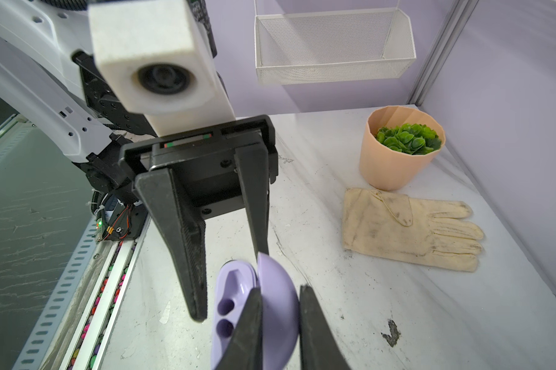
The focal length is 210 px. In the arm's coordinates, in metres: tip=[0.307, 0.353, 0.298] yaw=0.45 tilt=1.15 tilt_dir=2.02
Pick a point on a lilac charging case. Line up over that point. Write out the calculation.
Lilac charging case: at (236, 279)
Where the gripper would land: (276, 297)
Offset right in the picture ≈ -0.022 m
Offset up in the picture ≈ 0.010 m
Picture right, in the arm's axes = (cos(yaw), sin(yaw)) = (cos(0.45), sin(0.45)) = (0.900, 0.435)
Picture up, in the arm's axes = (-sin(yaw), cos(yaw)) = (-0.435, 0.900)
Move = offset right * picture right + offset up * picture up = -0.022 * (0.900, 0.435) + 0.010 * (-0.435, 0.900) = (-0.024, -0.001) m
Goal = tip + move = (0.307, 0.353) + (-0.024, -0.001) = (0.283, 0.352) m
Length of the move = sqrt((-0.024)^2 + (-0.001)^2) = 0.024 m
Already lined up (within 0.02 m)? 0.024 >= 0.02, so no
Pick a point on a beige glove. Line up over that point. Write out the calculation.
Beige glove: at (394, 226)
Where the gripper would land: (276, 297)
Offset right in the picture ≈ 0.227 m
Offset up in the picture ≈ 0.164 m
Picture right, in the arm's axes = (cos(yaw), sin(yaw)) = (cos(0.45), sin(0.45)) = (0.900, 0.435)
Picture up, in the arm's axes = (-sin(yaw), cos(yaw)) = (-0.435, 0.900)
Move = offset right * picture right + offset up * picture up = 0.227 * (0.900, 0.435) + 0.164 * (-0.435, 0.900) = (0.133, 0.246) m
Goal = tip + move = (0.307, 0.353) + (0.133, 0.246) = (0.440, 0.599) m
Length of the move = sqrt(0.133^2 + 0.246^2) = 0.280 m
Already lined up (within 0.02 m)? 0.280 >= 0.02, so no
